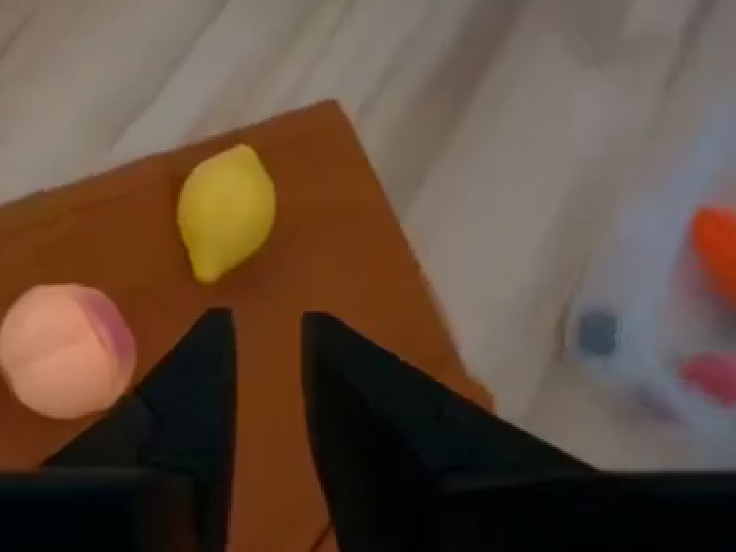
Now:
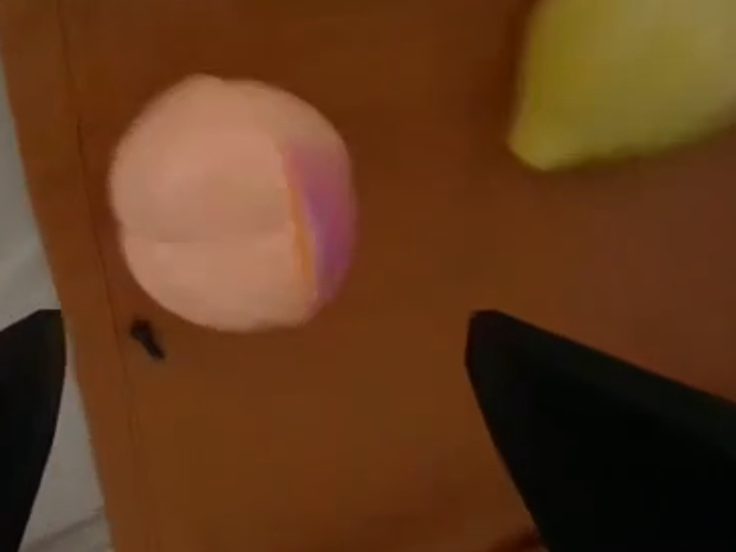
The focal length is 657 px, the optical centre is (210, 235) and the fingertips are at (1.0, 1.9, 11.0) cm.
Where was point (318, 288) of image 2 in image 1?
[118, 371]
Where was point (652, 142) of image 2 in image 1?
[248, 253]
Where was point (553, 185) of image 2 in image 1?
[220, 287]
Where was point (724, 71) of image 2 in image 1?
[259, 214]
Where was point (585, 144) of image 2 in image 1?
[225, 264]
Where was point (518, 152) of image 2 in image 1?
[200, 279]
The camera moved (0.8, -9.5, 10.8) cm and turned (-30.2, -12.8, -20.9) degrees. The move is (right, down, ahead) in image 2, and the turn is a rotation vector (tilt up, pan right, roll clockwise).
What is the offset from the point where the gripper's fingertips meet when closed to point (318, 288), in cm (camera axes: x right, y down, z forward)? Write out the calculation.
In image 1: (118, 371)
Lens distortion: small
With the camera's turn undone = (118, 371) rotated by (30.2, 12.8, 20.9) degrees = (287, 6)
Shift in y = 6 - 288 = -282 px
Pixels from centre = 6 - 235 = -229 px
Depth = (focal length * move down - pixels from centre * move ahead) / shift = (657 * (-9.5) - (-229) * 10.8) / (-282) = (-6241.5 - (-2473.2)) / (-282) = -3768.3 / (-282) = 13.4 cm
Right of the camera = (x - centre x) * depth / focal length = (318 - 210) * 13.4 / 657 = 2.2 cm
Down from the camera = (y - centre y) * depth / focal length = (288 - 235) * 13.4 / 657 = 1.1 cm
Offset = (right, down, depth) - fingertips = (2.2, 1.1, 13.4) - (1.0, 1.9, 11.0) = (1.2, -0.8, 2.4) cm
Between the fingers? no
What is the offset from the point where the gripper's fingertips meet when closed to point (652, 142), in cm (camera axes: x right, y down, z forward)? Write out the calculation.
In image 1: (248, 253)
Lens distortion: small
With the camera's turn undone = (248, 253) rotated by (30.2, 12.8, 20.9) degrees = (476, -77)
Shift in y = -77 - 142 = -219 px
Pixels from centre = -77 - 235 = -312 px
Depth = (focal length * move down - pixels from centre * move ahead) / shift = (657 * (-9.5) - (-312) * 10.8) / (-219) = (-6241.5 - (-3369.6)) / (-219) = -2871.9 / (-219) = 13.1 cm
Right of the camera = (x - centre x) * depth / focal length = (652 - 210) * 13.1 / 657 = 8.8 cm
Down from the camera = (y - centre y) * depth / focal length = (142 - 235) * 13.1 / 657 = -1.9 cm
Offset = (right, down, depth) - fingertips = (8.8, -1.9, 13.1) - (1.0, 1.9, 11.0) = (7.8, -3.8, 2.1) cm
Between the fingers? no
